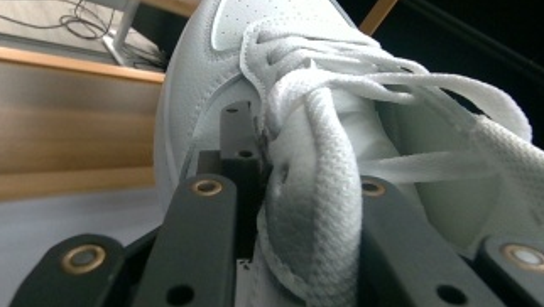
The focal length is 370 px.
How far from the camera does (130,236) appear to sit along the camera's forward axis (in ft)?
1.03

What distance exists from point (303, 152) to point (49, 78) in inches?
17.08

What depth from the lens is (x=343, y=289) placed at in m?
0.07

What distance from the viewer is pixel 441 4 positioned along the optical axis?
1264 millimetres

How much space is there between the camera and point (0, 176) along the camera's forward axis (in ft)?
0.90

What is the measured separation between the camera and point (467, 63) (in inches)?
48.36

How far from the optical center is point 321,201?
2.89 inches

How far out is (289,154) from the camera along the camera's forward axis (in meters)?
0.09

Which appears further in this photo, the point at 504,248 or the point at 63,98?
the point at 63,98

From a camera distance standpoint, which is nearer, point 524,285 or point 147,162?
point 524,285

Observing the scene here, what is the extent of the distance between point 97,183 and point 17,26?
189.6 cm

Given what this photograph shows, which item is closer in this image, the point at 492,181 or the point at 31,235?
the point at 492,181

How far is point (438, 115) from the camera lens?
0.375ft

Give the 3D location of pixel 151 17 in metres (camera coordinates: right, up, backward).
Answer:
(-0.716, 0.805, -2.087)

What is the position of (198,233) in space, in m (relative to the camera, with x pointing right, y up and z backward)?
(-0.013, -0.014, -0.063)

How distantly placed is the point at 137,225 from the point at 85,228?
0.05 metres

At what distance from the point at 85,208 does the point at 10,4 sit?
213.7cm

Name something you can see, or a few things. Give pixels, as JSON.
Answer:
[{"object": "bunched laces", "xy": [320, 184]}]
